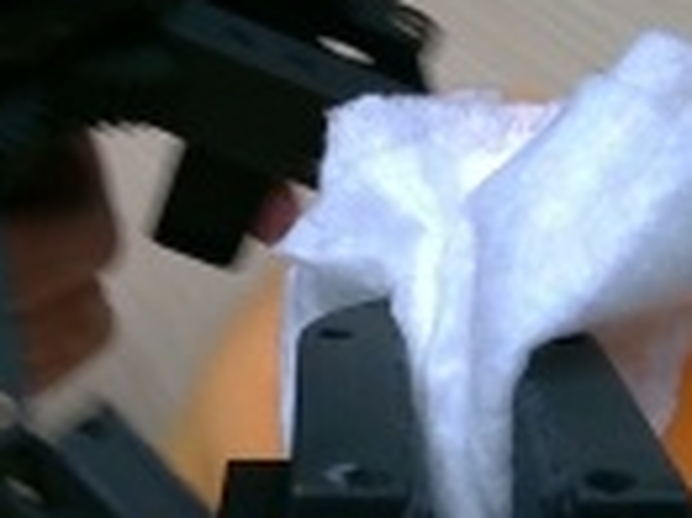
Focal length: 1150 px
Operator: Which is closest to the camera between the point at <594, 499> and the white wipe located at <546, 245>?
Robot: The point at <594, 499>.
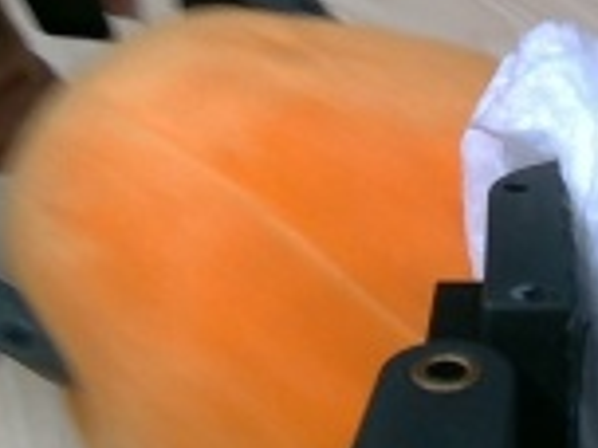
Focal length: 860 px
Operator: Which is closest to the camera between the point at <17, 41> and the point at <190, 426>?
Robot: The point at <190, 426>.
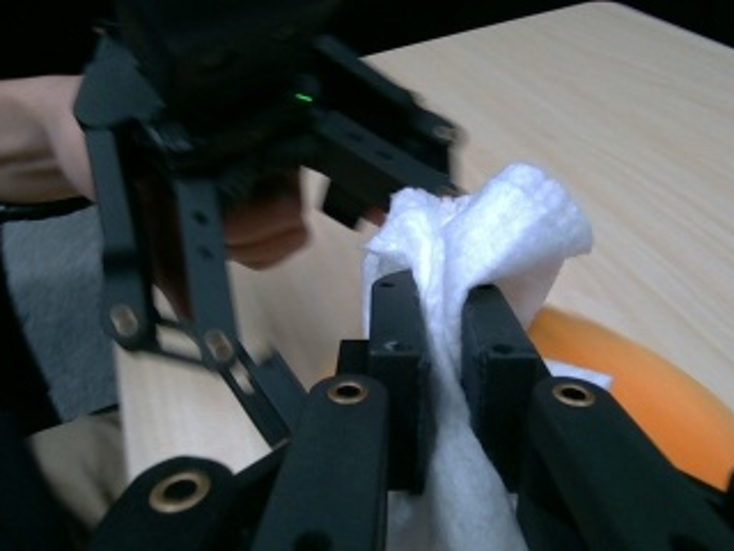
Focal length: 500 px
Operator: Which is closest to the camera between the point at <63, 402> and the point at <161, 70>?
Robot: The point at <161, 70>.
